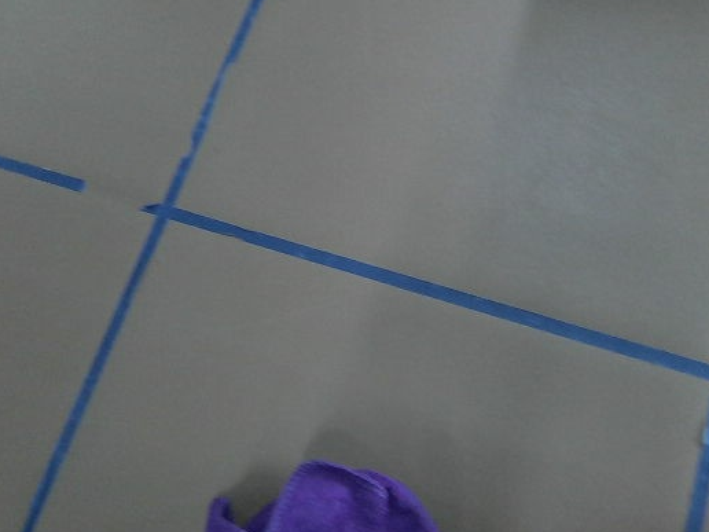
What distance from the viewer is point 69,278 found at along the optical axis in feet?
1.594

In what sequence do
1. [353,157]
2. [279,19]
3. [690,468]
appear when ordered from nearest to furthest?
[690,468] < [353,157] < [279,19]

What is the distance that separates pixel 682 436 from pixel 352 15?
1.289 ft

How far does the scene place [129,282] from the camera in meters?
0.478

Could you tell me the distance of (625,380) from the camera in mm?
399

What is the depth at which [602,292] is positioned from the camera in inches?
16.47

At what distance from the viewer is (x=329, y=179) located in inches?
18.80

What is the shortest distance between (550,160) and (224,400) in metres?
0.286

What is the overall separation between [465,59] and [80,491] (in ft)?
1.361

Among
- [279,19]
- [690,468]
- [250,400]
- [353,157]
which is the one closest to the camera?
[690,468]

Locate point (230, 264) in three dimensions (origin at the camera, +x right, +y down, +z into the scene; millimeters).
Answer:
(-90, -1, 470)

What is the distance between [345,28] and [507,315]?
0.265 meters

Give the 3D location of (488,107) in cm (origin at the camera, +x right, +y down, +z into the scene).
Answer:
(10.0, -11.8, 47.3)

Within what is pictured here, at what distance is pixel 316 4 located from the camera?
0.525 meters

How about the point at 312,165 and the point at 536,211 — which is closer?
the point at 536,211

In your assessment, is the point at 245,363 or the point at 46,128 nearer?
the point at 245,363

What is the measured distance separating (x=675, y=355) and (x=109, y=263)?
1.324 ft

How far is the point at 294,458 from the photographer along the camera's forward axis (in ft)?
1.378

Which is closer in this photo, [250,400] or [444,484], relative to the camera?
[444,484]

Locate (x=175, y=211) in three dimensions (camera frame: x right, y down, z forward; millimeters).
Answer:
(-135, -41, 490)

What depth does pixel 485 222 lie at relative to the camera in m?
0.447

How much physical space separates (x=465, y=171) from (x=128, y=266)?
25.8cm

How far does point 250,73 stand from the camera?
0.516 metres
